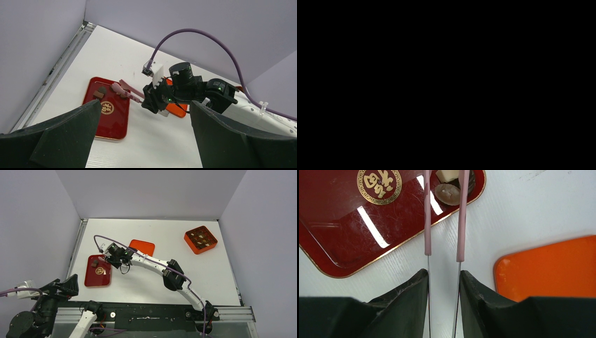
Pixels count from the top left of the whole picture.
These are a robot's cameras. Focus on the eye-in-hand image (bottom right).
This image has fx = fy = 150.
Q1. Where along the depth axis is the dark red tray at (341, 250), counting from the camera?
A1. 0.201 m.

Q2. What's the camera depth reading for the spot at pixel (565, 286)?
A2. 0.244 m.

Q3. Next, the distance between the spot at pixel (448, 313) and the dark red tray at (341, 250).
A3. 0.177 m.

